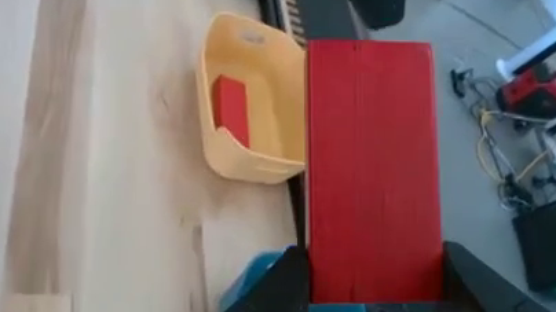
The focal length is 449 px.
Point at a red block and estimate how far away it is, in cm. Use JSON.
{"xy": [372, 166], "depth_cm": 10.4}
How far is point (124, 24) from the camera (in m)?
0.41
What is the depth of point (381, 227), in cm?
10.3
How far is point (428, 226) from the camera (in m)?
0.10
